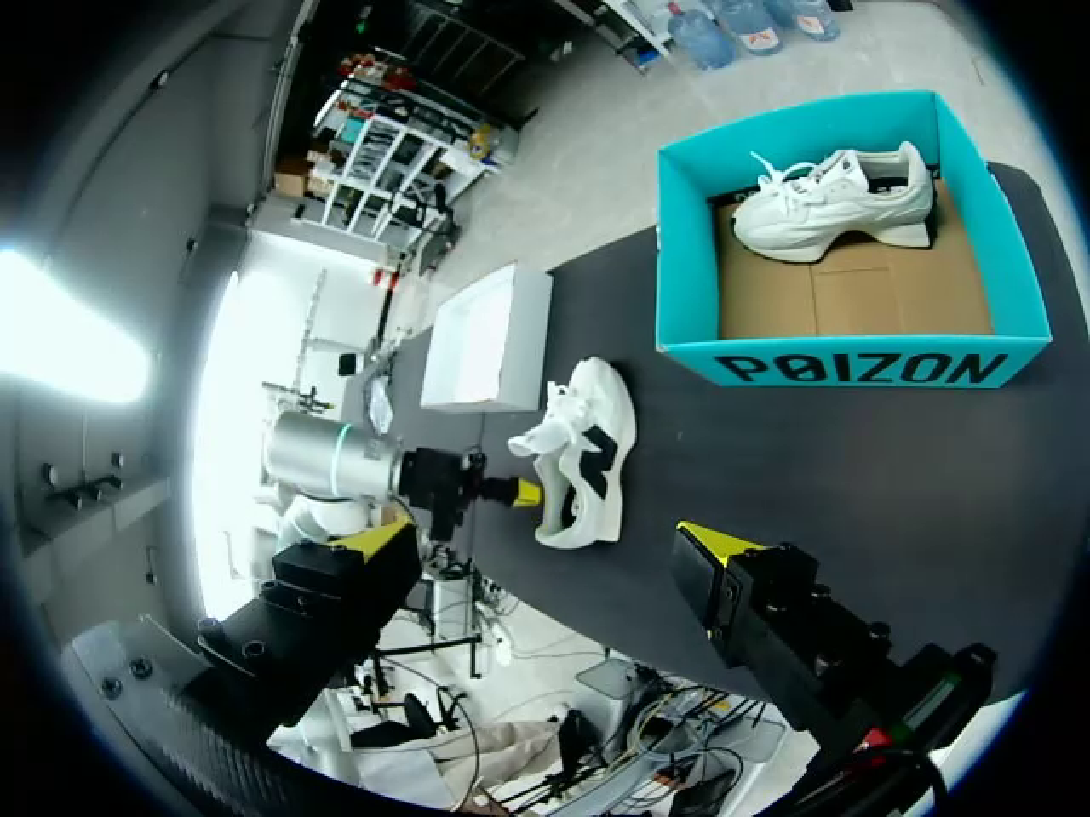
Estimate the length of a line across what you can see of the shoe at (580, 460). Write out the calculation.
Physical size ≈ 25.2 cm
Edge pixels: (558, 383), (605, 541)
Size in pixels = √((605 - 558)² + (541 - 383)²) = 165 px
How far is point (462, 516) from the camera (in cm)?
43.0
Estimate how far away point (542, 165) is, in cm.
241.0
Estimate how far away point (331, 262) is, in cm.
415.8
